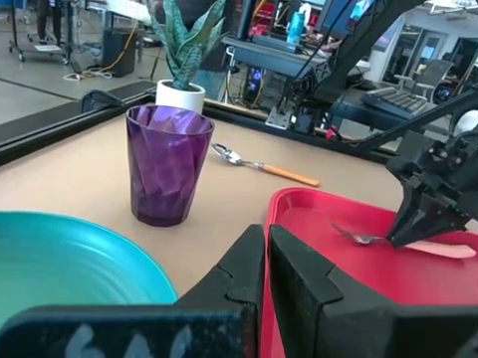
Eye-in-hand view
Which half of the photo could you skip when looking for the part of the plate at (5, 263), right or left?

right

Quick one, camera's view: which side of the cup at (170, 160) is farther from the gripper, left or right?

left

